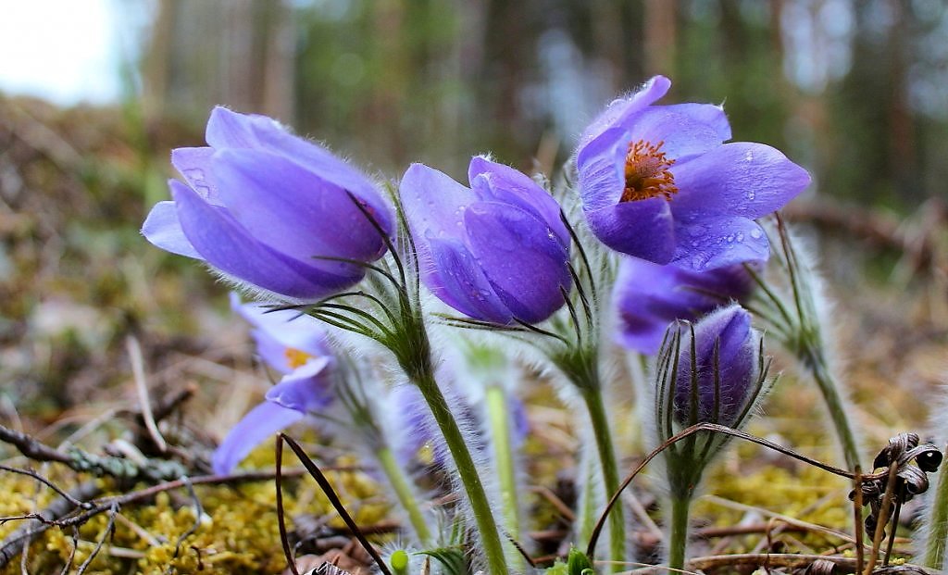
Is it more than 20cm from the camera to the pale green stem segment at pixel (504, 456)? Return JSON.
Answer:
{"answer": true}
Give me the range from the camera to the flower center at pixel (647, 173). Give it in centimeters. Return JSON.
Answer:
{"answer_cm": 23.7}
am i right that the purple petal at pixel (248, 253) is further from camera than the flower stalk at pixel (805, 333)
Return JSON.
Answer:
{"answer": false}
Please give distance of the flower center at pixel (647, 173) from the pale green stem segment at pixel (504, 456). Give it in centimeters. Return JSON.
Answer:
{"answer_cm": 9.5}
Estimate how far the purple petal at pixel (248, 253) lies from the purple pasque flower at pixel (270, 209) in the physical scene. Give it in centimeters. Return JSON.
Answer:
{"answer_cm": 1.0}
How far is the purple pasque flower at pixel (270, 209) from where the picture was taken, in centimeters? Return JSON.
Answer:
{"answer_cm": 21.3}
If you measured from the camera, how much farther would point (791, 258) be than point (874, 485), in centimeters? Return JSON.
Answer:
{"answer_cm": 5.4}
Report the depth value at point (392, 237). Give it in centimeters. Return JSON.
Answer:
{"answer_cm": 22.9}
